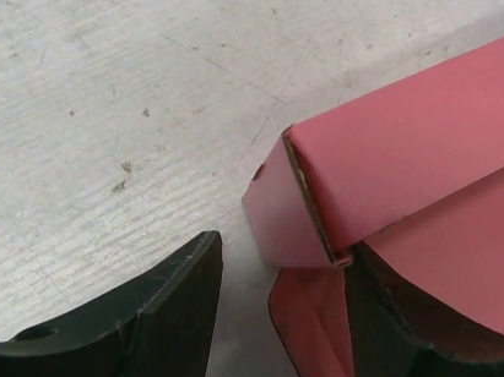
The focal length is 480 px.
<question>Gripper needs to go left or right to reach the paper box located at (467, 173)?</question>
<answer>Right</answer>
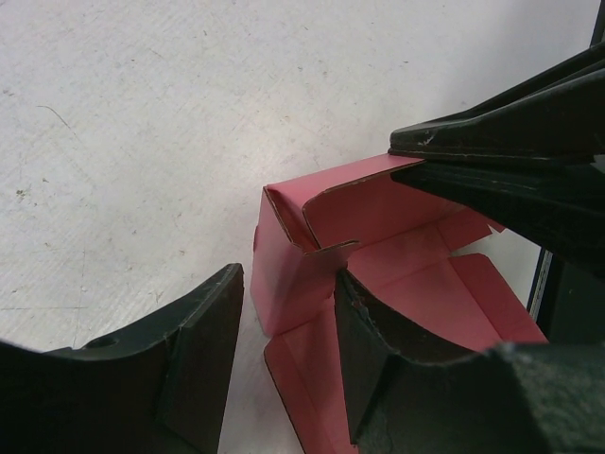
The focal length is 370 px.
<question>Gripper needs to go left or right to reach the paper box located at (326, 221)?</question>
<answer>Right</answer>
